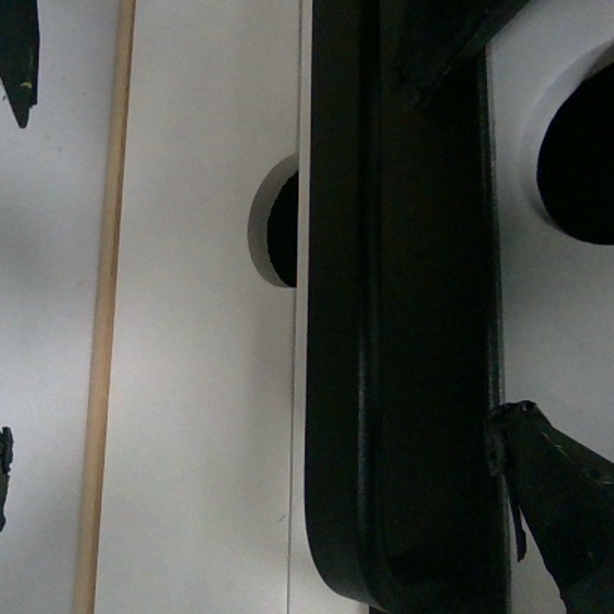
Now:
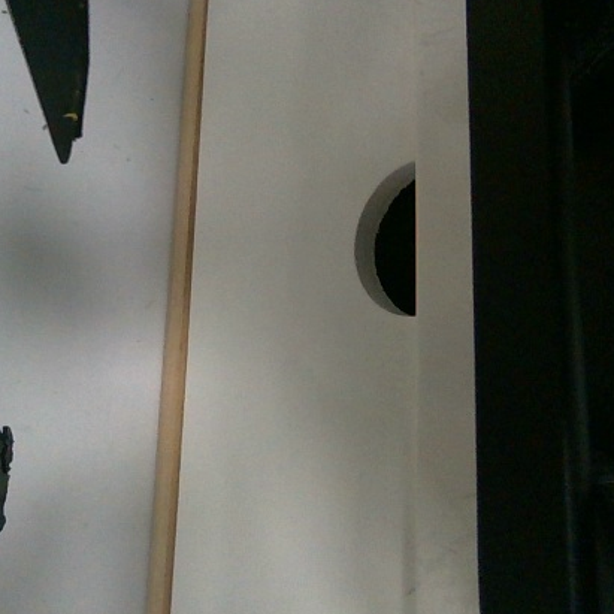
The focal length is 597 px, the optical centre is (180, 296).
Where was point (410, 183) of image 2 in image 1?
[295, 172]
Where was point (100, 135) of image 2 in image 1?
[35, 127]
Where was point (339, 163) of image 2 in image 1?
[238, 153]
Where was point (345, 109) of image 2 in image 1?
[244, 106]
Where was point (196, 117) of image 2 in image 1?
[124, 109]
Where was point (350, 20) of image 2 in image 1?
[248, 25]
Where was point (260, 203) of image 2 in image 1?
[176, 190]
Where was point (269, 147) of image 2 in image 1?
[184, 138]
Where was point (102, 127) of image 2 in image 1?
[35, 119]
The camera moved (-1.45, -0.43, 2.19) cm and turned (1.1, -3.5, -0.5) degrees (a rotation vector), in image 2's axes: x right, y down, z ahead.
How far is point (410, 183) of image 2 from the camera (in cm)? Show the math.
Same point in image 1: (295, 172)
Lens distortion: small
Corrected for the turn = (295, 172) rotated by (-1.1, 3.5, 0.5) degrees = (334, 183)
Parallax in x = 334 - 410 = -76 px
Pixels from centre = 334 - 180 = 154 px
Depth = (focal length × move right - pixels from centre × move ahead) / parallax = (597 × (-1.45) - 154 × 2.19) / (-76) = (-865.65 - 337.26) / (-76) = -1202.91 / (-76) = 15.8 cm
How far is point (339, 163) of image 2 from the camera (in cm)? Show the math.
Same point in image 1: (238, 153)
Lens distortion: small
Corrected for the turn = (238, 153) rotated by (-1.1, 3.5, 0.5) degrees = (276, 165)
Parallax in x = 276 - 339 = -63 px
Pixels from centre = 276 - 180 = 96 px
Depth = (focal length × move right - pixels from centre × move ahead) / parallax = (597 × (-1.45) - 96 × 2.19) / (-63) = (-865.65 - 210.24) / (-63) = -1075.89 / (-63) = 17.1 cm
